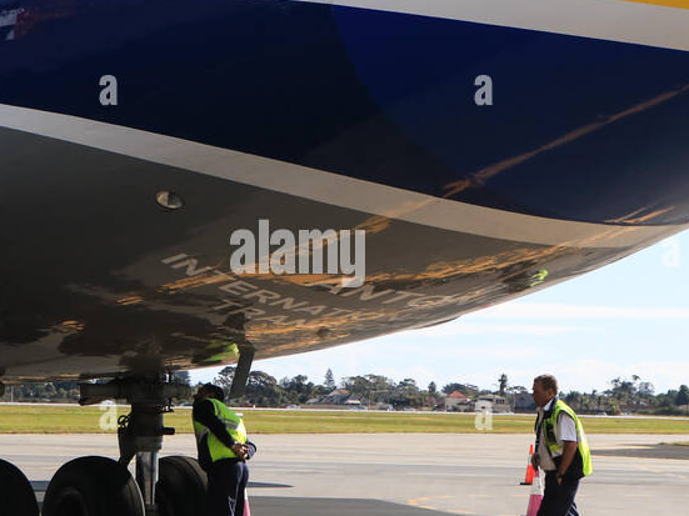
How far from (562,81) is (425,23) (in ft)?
1.96

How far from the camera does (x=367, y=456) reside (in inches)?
1527

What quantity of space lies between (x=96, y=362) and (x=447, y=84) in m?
4.40

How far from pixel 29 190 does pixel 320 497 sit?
1721cm

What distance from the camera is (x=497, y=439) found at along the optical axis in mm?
60715

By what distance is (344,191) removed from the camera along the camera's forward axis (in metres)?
6.35

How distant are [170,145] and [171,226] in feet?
1.66

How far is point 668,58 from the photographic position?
5.80m

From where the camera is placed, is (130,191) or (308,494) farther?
(308,494)

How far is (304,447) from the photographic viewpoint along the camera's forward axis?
43862 millimetres

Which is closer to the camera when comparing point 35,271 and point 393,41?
point 393,41

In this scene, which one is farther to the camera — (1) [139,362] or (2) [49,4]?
(1) [139,362]

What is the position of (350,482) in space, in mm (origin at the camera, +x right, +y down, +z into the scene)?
(117, 4253, 27409)

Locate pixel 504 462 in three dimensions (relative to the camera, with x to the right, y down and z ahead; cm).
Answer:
(409, 525, 3723)

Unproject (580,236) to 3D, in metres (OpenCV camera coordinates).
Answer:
(1.11, -0.10, 6.91)

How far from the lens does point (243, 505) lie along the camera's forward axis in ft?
41.3

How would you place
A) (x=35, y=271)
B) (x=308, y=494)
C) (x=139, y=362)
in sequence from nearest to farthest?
1. (x=35, y=271)
2. (x=139, y=362)
3. (x=308, y=494)

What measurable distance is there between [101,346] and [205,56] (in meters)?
3.18

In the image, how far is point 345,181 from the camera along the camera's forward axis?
20.6ft

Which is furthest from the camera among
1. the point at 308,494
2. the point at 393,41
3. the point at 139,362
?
the point at 308,494

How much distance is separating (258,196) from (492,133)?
1078 millimetres

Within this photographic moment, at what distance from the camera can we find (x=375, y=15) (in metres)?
5.86

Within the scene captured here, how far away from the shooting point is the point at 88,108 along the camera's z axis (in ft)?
20.7
